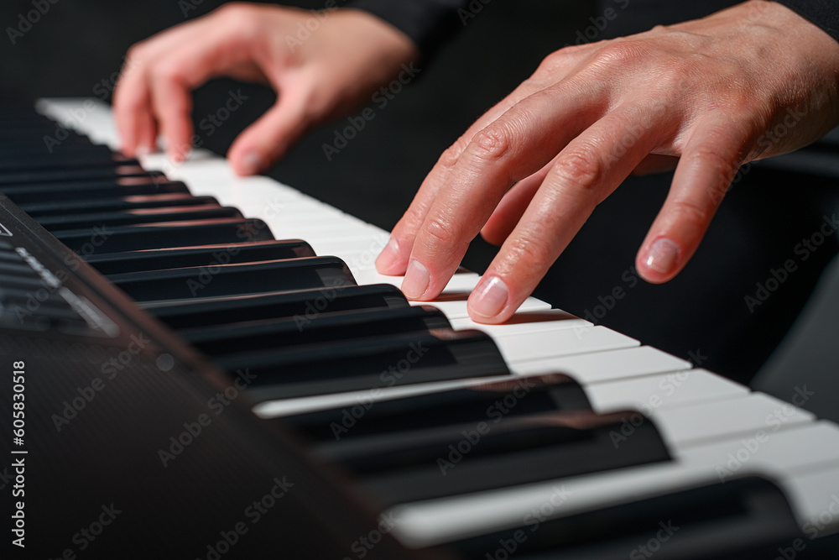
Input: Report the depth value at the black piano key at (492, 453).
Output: around 9.0 inches
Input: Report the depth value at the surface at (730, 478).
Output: around 9.0 inches
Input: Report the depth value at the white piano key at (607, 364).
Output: around 10.8 inches
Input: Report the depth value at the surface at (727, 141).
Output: around 12.3 inches
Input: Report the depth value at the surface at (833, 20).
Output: around 14.2 inches
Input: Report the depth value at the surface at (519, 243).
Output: around 12.0 inches
